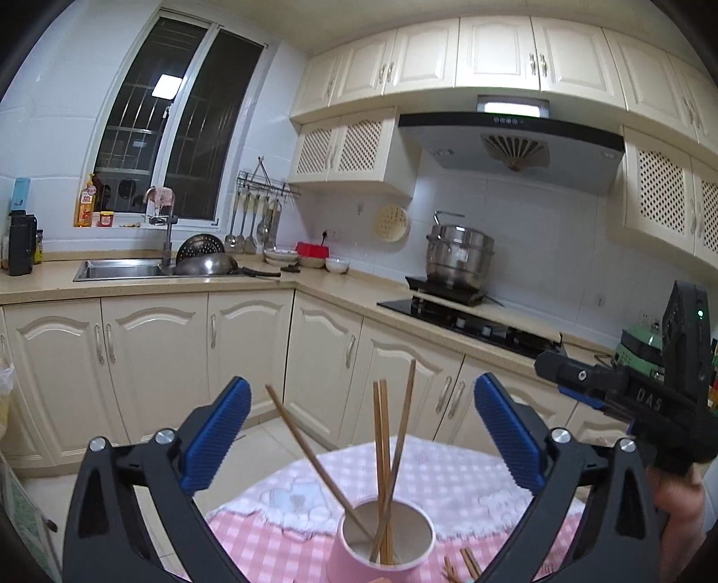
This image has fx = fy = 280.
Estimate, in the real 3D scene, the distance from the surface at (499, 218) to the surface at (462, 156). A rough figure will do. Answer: 14 in.
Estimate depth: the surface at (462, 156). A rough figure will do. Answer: 45 in.
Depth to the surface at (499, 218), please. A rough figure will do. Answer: 48 in.
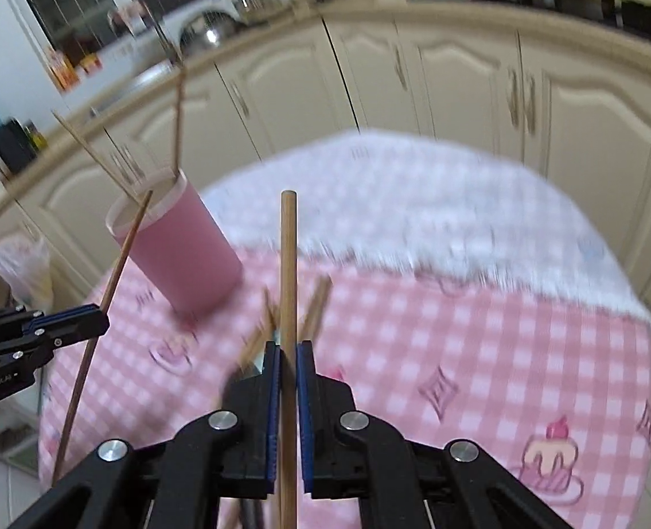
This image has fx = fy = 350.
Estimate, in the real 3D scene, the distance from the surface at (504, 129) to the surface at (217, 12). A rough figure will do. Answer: 47 in.
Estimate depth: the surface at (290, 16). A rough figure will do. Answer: 40 in.
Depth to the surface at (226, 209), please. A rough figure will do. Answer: 16 in.
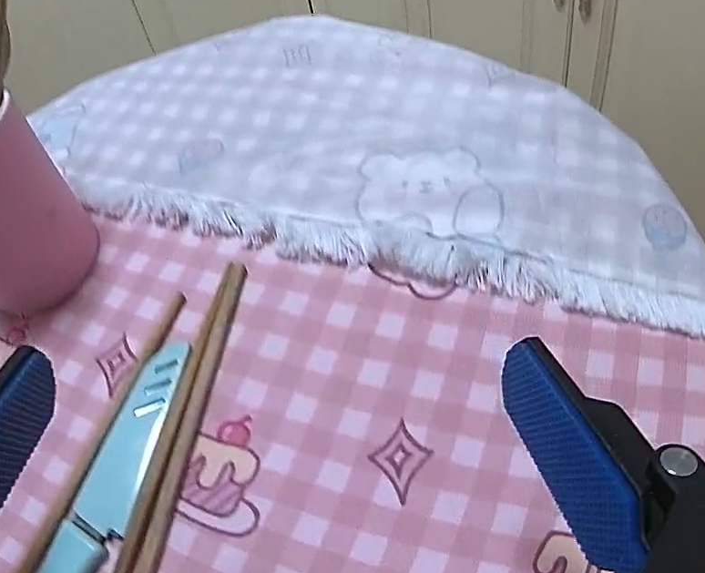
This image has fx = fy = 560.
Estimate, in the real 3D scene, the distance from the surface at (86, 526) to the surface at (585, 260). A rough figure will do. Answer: 10 in.
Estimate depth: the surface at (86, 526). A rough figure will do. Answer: 8 in.
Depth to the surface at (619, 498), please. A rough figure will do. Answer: 3 in.
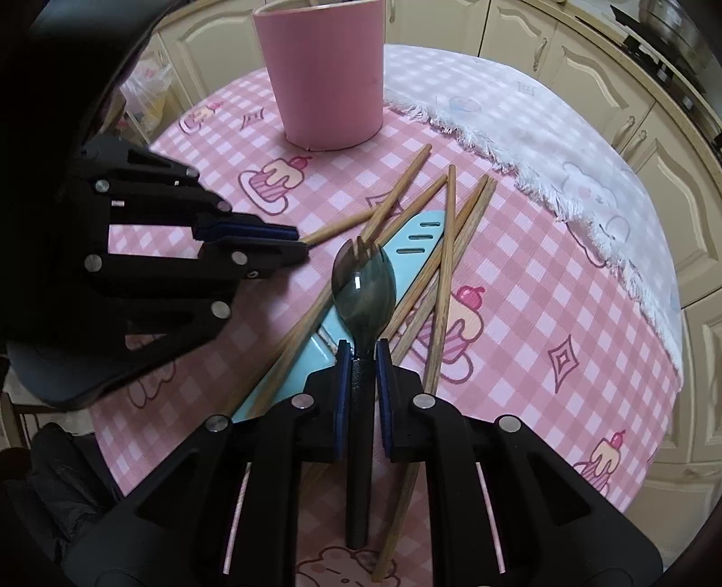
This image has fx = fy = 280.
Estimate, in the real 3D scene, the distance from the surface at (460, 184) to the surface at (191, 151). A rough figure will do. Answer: 9 in.
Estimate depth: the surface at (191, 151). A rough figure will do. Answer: 8 in.
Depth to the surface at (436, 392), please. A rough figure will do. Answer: 5 in.
